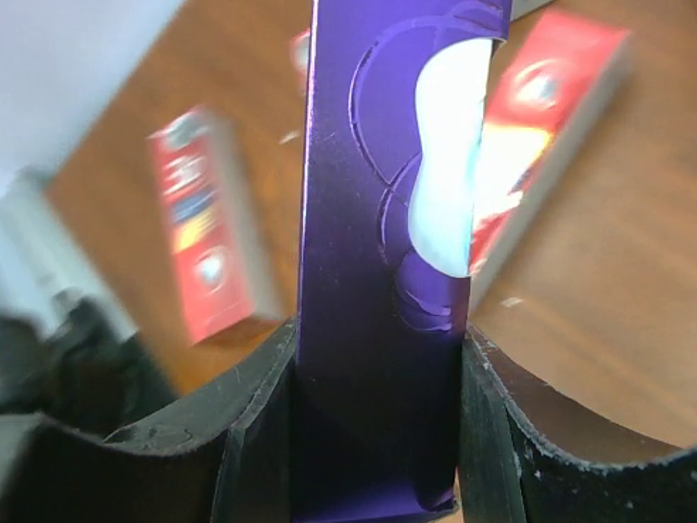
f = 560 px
Operator: Hey, which is nearer the camera, the point at (551, 240) or the point at (400, 143)?
Robot: the point at (400, 143)
Operator: Could you work out the distance between the point at (646, 125) and the point at (29, 227) in metres?
Robot: roughly 0.584 m
Operator: Say whether the point at (684, 518) is located less than 0.016 m from the camera that shot this. Write 1 for yes and 0 for no.
Robot: 0
Operator: From the point at (400, 143), how far is the point at (684, 518) in metres?
Robot: roughly 0.086 m
